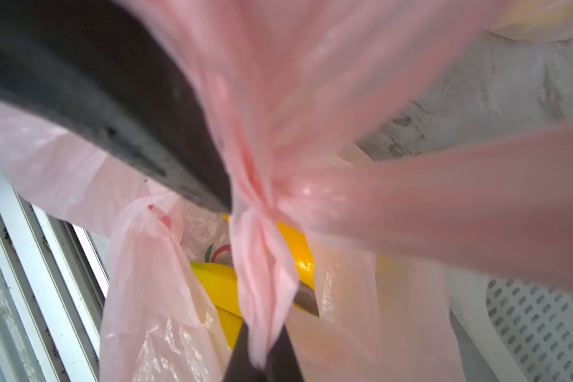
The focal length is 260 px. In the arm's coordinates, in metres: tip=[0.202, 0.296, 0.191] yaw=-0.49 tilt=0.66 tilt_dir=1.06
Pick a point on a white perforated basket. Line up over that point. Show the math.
White perforated basket: pixel (560, 345)
Where the gripper would land: (261, 254)
Error right in the image ≈ 0.291 m
Error up in the image ≈ -0.076 m
Image right, in the arm's axes = (cos(yaw), sin(yaw)) = (cos(-0.49), sin(-0.49)) = (0.882, -0.471)
Image up, in the arm's axes = (-sin(yaw), cos(yaw)) = (0.471, 0.882)
Move = error right × image right + error up × image up = 0.291 × (0.882, -0.471) + (-0.076) × (0.471, 0.882) = (0.221, -0.204) m
New position = tip + move = (0.202, 0.296) + (0.221, -0.204) = (0.423, 0.092) m
Length of the move = √(0.221² + (-0.204)²) = 0.301 m
Already lined up (within 0.02 m)? 0.301 ≥ 0.02, so no
